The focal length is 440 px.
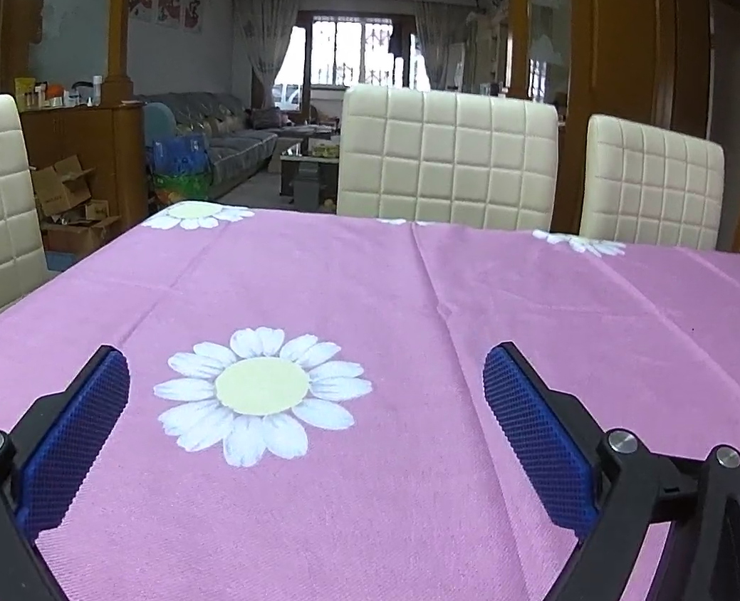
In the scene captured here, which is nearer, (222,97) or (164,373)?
(164,373)

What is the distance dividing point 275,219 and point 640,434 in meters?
0.504

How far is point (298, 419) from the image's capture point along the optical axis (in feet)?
0.827

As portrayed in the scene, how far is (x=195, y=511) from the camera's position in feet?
0.598

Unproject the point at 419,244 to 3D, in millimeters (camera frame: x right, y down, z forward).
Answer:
(62, -69, 544)

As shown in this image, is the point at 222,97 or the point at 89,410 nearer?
the point at 89,410

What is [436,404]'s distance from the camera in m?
0.278

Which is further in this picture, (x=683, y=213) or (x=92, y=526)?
(x=683, y=213)

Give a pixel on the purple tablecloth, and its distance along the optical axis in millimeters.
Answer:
[379,523], 193 millimeters

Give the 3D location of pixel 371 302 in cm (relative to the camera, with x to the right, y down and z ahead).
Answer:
(0.1, 0.2, 39.5)

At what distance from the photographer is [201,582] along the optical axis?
14.9cm

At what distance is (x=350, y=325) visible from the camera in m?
0.358

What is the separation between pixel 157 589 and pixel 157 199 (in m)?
2.620

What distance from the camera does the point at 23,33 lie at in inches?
62.97

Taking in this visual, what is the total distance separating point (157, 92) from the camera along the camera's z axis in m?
3.412

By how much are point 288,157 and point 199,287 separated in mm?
3059

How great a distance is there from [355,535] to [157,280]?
1.016 ft

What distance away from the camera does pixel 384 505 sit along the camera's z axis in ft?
0.667
